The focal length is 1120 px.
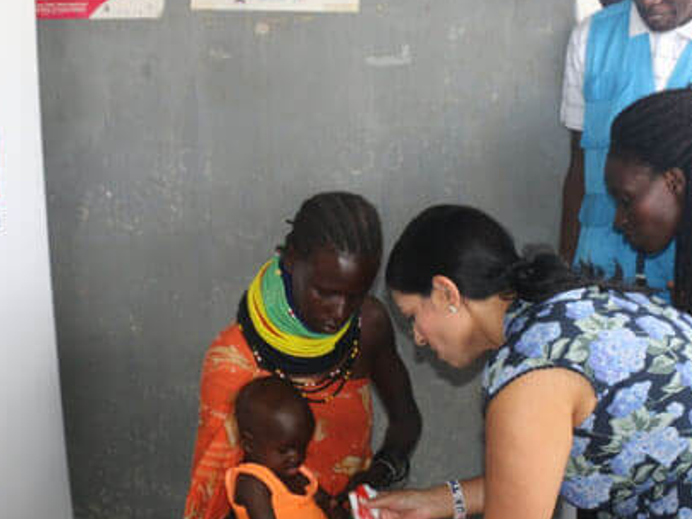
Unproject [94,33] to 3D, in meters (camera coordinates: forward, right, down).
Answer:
(3.22, -0.72, -0.65)

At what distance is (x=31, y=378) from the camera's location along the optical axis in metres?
3.11

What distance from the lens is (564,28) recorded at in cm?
280

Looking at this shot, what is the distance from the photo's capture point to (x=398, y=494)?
81.9 inches

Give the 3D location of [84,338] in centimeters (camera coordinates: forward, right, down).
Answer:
(346, -80, 24)

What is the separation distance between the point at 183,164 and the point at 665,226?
60.7 inches

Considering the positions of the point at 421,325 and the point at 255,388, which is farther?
the point at 255,388

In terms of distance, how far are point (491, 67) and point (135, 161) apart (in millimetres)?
1077

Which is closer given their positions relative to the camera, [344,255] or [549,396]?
[549,396]

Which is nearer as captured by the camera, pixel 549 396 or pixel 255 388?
pixel 549 396

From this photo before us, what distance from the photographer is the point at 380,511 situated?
204 cm

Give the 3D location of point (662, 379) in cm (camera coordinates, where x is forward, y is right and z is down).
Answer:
(170, 48, 18)

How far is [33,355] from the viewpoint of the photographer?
10.2ft

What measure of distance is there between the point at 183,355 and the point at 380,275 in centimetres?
70

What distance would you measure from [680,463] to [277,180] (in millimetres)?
1660

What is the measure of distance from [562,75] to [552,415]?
1.37 metres

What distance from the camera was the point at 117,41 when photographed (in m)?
3.20

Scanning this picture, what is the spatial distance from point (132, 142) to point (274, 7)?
23.3 inches

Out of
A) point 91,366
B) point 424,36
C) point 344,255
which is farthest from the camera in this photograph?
point 91,366

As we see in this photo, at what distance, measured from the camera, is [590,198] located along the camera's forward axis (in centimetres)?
269

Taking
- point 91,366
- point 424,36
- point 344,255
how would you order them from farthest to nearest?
point 91,366
point 424,36
point 344,255

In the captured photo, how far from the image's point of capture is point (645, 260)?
102 inches

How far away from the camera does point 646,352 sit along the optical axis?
1707 mm
